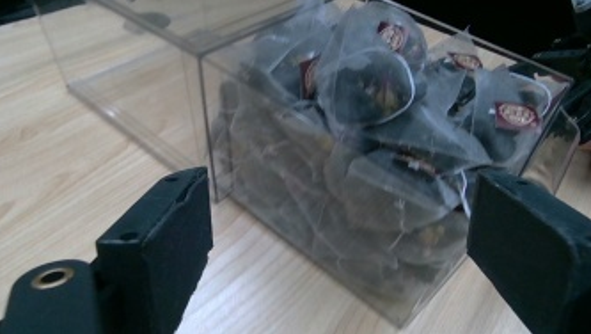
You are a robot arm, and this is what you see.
Prompt: camera to point (441, 228) distance pls
a: 11.7 cm
b: 16.6 cm
c: 8.2 cm
Response: b

Prompt: Report the depth value at point (162, 0).
a: 68.2 cm
b: 35.3 cm
Response: b

Prompt: Estimate how far from the lens point (391, 263) is.
a: 18.7 cm
b: 10.5 cm
Response: a

Prompt: Point (391, 263) to point (464, 281), how far?
a: 7.1 cm
b: 4.4 cm
c: 2.7 cm
Response: a

Prompt: Please estimate how far point (48, 256) lies from point (162, 109).
a: 10.6 cm
b: 19.4 cm
Response: a

Prompt: depth of point (313, 253)
a: 22.4 cm
b: 34.4 cm
Response: a

